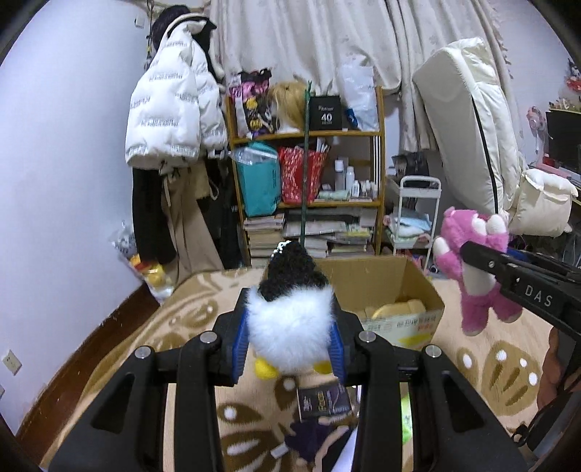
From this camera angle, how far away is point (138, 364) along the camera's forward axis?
0.052m

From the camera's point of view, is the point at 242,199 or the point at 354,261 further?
the point at 242,199

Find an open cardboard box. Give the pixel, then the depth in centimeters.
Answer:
(418,291), 30.0 centimeters

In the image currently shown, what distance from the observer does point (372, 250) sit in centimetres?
109.9

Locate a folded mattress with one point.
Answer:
(472, 127)

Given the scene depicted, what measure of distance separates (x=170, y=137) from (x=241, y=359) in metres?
0.754

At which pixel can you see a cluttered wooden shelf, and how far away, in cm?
[309,163], 93.1 cm

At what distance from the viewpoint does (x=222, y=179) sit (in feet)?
3.762

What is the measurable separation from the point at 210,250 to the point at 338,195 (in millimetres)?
674

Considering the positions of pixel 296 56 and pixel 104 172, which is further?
pixel 296 56

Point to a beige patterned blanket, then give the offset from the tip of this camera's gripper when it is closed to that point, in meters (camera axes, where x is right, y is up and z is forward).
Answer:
(182, 327), offset (-0.199, -0.137, 0.237)

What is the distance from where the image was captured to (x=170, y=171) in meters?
0.845

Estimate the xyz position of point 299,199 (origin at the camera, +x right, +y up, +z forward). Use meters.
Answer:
(0.054, 0.169, 1.001)

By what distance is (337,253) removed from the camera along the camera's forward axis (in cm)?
112.8

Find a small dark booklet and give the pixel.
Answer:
(323, 399)

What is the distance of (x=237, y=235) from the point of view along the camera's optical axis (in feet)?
3.728

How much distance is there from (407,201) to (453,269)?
996mm

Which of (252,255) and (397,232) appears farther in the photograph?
(252,255)

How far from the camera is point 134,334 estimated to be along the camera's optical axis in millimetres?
395

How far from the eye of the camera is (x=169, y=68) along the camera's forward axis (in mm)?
574

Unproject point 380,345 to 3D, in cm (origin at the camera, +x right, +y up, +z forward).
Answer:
(3.2, -3.8, 6.6)

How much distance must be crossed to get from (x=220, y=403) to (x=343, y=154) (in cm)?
121.5
